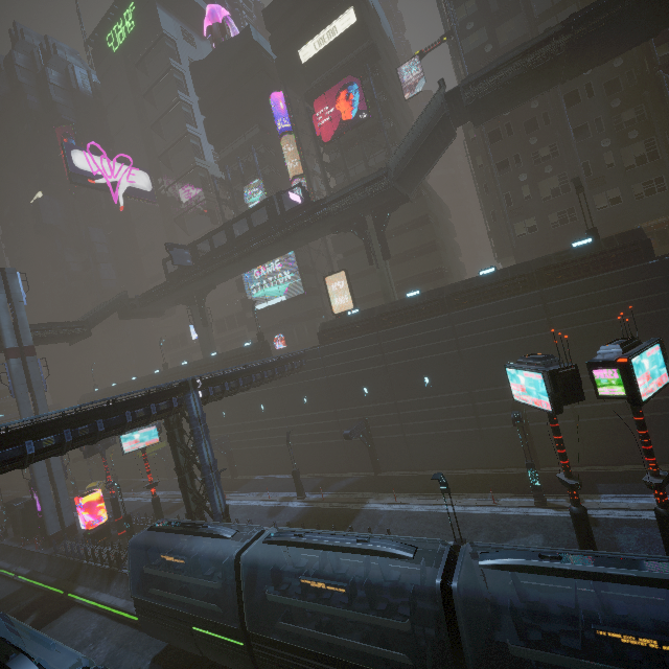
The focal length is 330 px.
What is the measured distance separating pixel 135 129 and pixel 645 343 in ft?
270

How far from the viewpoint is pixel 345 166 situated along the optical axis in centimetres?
3769

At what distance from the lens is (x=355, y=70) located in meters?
37.7

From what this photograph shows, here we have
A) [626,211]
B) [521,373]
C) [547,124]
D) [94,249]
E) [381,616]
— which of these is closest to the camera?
[381,616]

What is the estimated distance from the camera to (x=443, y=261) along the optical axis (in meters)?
35.5

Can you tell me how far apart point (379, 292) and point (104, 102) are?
239 ft

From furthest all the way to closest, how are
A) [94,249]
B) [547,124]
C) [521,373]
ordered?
[94,249], [547,124], [521,373]

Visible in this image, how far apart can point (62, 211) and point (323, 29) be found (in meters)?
73.3

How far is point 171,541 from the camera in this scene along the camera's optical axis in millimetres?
17828

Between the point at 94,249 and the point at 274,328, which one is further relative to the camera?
the point at 94,249

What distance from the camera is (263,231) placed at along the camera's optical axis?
33531 mm

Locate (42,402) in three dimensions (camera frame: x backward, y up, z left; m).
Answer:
(-32.91, -6.74, 28.74)

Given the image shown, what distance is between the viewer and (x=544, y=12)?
92.3 feet

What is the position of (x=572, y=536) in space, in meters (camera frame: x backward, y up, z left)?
(-16.19, -9.79, -11.51)

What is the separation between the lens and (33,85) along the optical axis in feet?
256

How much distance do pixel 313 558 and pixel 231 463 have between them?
87.5 feet

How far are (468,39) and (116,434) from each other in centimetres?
4277

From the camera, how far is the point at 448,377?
25.7 meters

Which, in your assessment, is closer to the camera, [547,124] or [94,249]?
[547,124]

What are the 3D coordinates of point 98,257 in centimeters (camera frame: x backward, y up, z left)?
(-7012, 1611, 4942)

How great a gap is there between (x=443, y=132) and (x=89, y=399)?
203 ft

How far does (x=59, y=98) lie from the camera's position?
70438 millimetres
